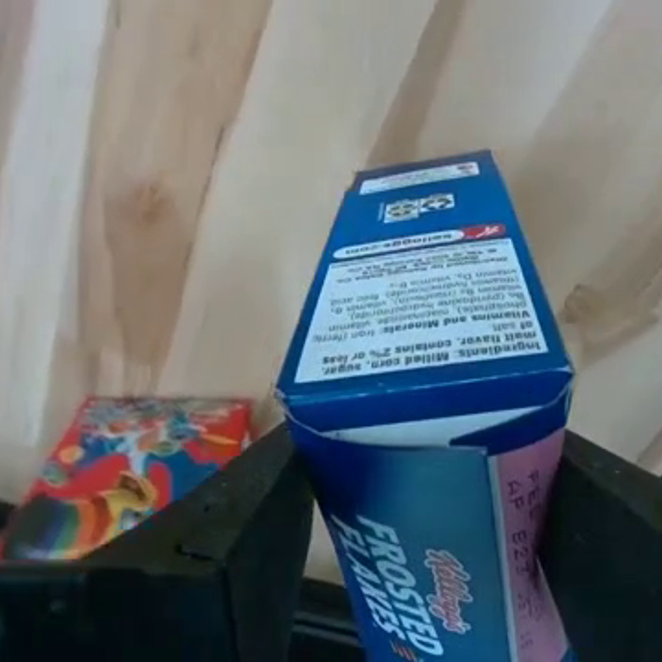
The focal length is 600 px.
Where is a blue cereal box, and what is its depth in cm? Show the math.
Position in the image: (425, 377)
Endpoints: (285, 407), (567, 407)
Size in pixels = 567 − 285 = 282 px
Physical size ≈ 3.8 cm
Distance = focal length × physical size / size in pixels = 600 × 3.8 / 282 = 8.1 cm
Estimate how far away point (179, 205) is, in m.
0.20
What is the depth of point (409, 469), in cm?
8.0
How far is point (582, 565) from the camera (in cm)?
8.1
